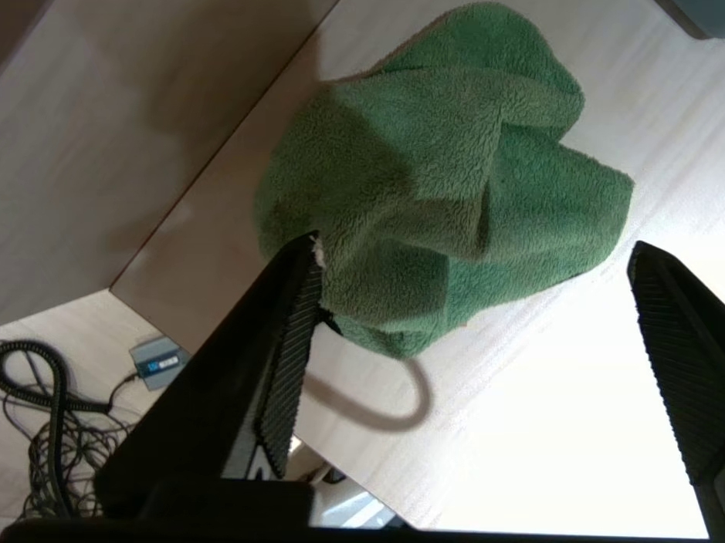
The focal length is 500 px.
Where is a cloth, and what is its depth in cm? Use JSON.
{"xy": [438, 188], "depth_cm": 19.7}
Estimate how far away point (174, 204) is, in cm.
27.0
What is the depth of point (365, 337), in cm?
27.2
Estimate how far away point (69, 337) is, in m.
1.124
